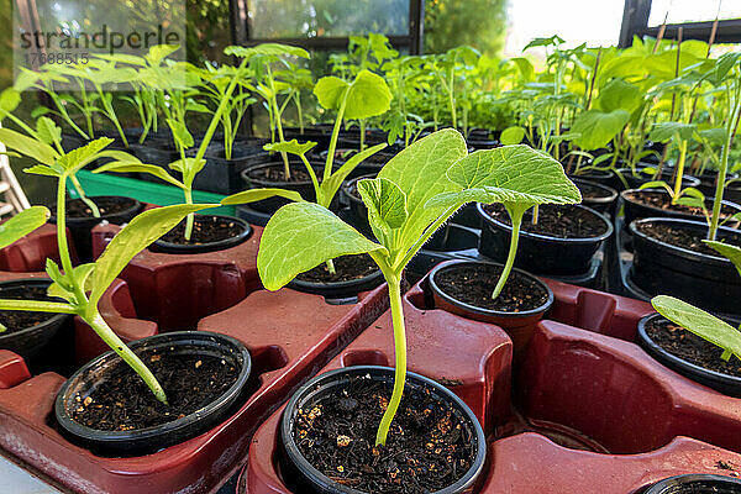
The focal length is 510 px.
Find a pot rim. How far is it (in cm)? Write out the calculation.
Position in the image: (156, 429)
Edge pixels: (57, 421), (250, 360)
Size in pixels = √((250 - 57)² + (421 - 360)²) = 202 px
Real size ≈ 9.2 cm
Distance = focal length · real size / size in pixels = 510 · 9.2 / 202 = 23.2 cm
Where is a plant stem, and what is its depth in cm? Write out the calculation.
Position in the image: (399, 358)
Edge pixels: (384, 445), (399, 277)
Size in pixels = √((399 - 384)² + (445 - 277)²) = 169 px
Real size ≈ 7.0 cm
Distance = focal length · real size / size in pixels = 510 · 7.0 / 169 = 21.1 cm
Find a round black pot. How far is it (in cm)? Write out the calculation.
Position in the image: (163, 430)
Edge pixels: (59, 425), (250, 361)
Size in pixels = √((250 - 59)² + (425 - 361)²) = 201 px
Real size ≈ 9.6 cm
Distance = focal length · real size / size in pixels = 510 · 9.6 / 201 = 24.4 cm
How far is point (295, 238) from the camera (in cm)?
17.0
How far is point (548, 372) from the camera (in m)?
0.33
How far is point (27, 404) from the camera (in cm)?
25.5
